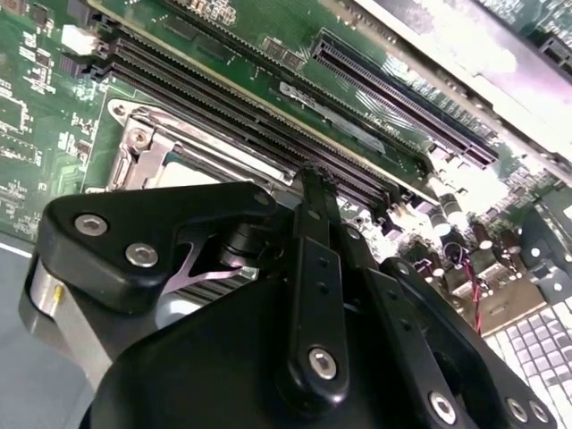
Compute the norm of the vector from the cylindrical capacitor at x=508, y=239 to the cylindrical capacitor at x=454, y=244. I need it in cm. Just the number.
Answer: 2.9
